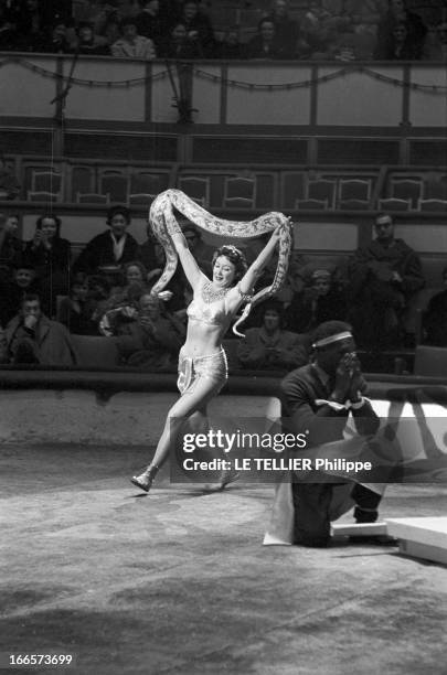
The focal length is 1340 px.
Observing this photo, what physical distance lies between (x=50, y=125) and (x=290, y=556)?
11078 millimetres

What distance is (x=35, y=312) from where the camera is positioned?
45.0 feet

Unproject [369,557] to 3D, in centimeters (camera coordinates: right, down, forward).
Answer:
(85, 129, 784)

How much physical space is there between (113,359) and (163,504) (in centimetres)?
424

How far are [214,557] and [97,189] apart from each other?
32.2 ft

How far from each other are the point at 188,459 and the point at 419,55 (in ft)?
28.0

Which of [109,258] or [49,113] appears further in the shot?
[49,113]

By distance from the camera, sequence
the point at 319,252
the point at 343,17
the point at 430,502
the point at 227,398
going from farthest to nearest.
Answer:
1. the point at 343,17
2. the point at 319,252
3. the point at 227,398
4. the point at 430,502

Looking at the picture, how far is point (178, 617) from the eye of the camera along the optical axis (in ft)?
20.6

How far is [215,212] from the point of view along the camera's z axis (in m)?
15.7

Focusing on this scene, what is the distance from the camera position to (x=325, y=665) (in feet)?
18.2

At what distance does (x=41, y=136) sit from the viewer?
58.0ft

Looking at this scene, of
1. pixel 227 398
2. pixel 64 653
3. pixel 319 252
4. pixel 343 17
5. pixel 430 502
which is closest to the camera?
pixel 64 653

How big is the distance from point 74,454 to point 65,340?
1.78 metres

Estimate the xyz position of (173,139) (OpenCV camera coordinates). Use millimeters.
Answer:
(-654, -2607, 17656)

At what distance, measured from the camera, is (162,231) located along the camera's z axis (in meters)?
11.6

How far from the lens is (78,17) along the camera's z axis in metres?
18.6

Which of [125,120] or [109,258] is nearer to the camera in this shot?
[109,258]

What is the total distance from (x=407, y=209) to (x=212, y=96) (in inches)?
130

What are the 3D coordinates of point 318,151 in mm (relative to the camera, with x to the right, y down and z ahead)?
(1240, -2430, 17531)

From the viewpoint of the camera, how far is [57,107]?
17922mm

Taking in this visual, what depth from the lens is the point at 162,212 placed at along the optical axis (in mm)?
11641
